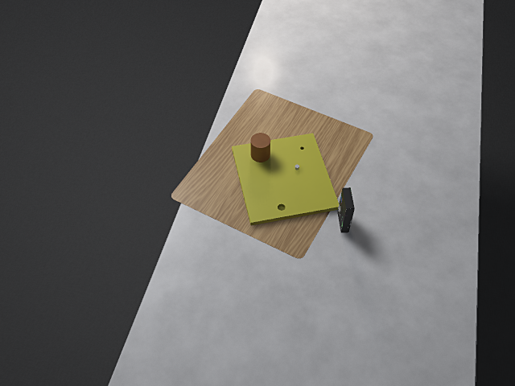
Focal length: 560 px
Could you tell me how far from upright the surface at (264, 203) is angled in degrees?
90
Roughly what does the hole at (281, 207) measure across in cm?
1.5
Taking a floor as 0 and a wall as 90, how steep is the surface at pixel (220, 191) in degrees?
0
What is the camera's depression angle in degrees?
54
